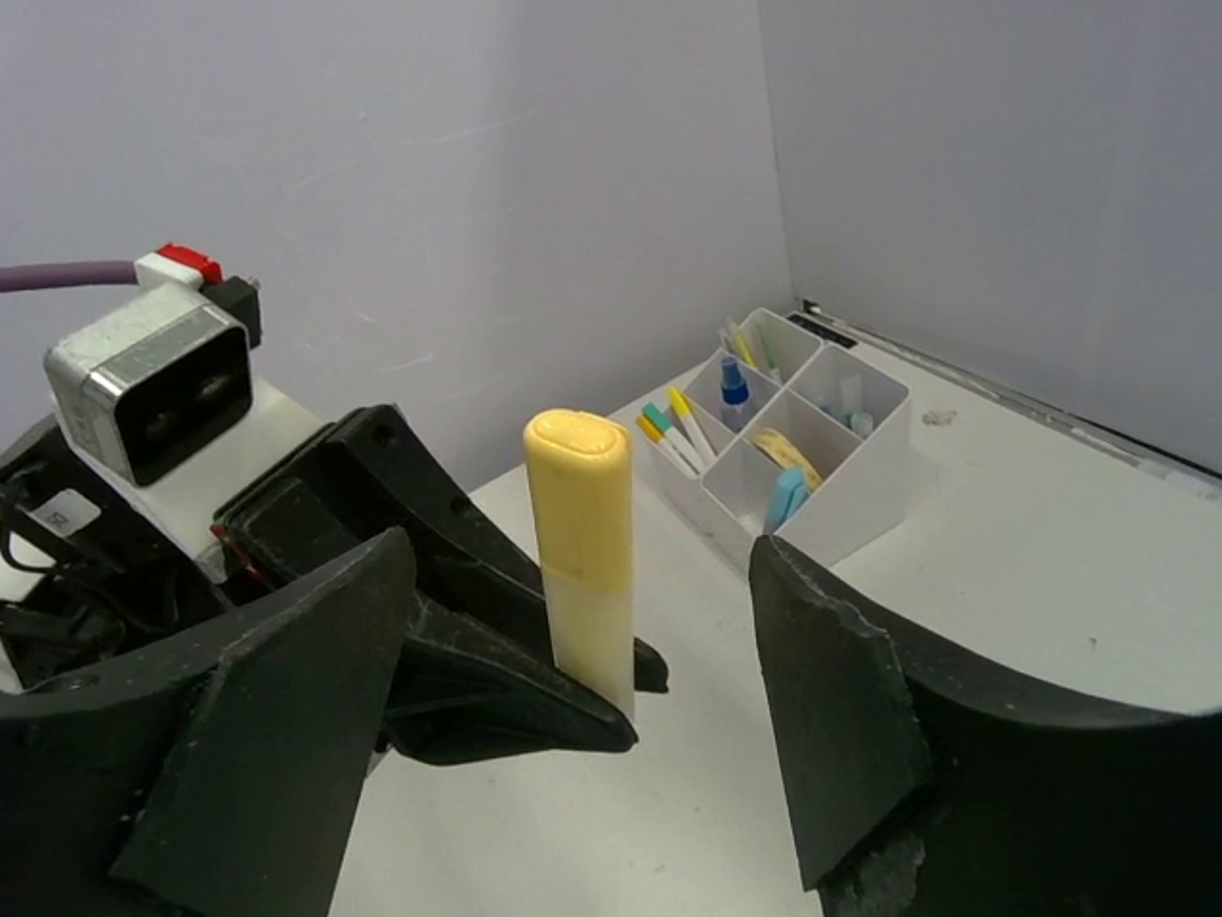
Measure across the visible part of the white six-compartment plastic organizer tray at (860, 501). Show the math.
Physical size ≈ 19.3 cm
Edge pixels: (712, 541), (872, 365)
Size in the image = sqrt((872 - 712)^2 + (541 - 365)^2) = 238 px
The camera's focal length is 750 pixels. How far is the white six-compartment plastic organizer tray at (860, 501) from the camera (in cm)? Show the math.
Depth = focal length * physical size / size in the image = 750 * 19.3 / 238 = 60.8 cm
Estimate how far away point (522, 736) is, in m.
0.223
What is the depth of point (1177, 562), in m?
0.534
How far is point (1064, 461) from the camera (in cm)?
63.3
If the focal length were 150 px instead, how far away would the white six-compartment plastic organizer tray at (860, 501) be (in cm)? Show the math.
Depth = focal length * physical size / size in the image = 150 * 19.3 / 238 = 12.2 cm
